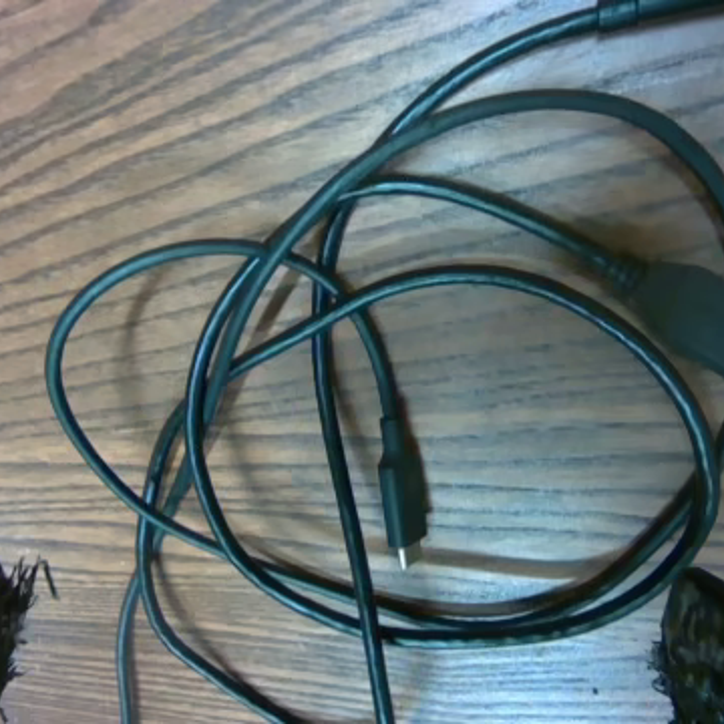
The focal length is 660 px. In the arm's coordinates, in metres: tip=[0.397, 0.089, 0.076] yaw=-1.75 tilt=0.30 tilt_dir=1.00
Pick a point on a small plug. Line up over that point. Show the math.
Small plug: at (403, 481)
Going straight down, the gripper lands at: (438, 398)
Offset right in the image: about -0.007 m
Offset up in the image: about -0.023 m
Image right, in the arm's axes = (cos(yaw), sin(yaw)) = (cos(-1.75), sin(-1.75)) = (-0.178, -0.984)
Image up, in the arm's axes = (-sin(yaw), cos(yaw)) = (0.984, -0.178)
Move = offset right * image right + offset up * image up = -0.007 * (-0.178, -0.984) + (-0.023) * (0.984, -0.178) = (-0.021, 0.011) m
New position = tip + move = (0.397, 0.089) + (-0.021, 0.011) = (0.376, 0.100) m
Distance to move = sqrt((-0.021)^2 + 0.011^2) = 0.024 m
Lined up to begin with (within 0.02 m)? 0.024 >= 0.02, so no
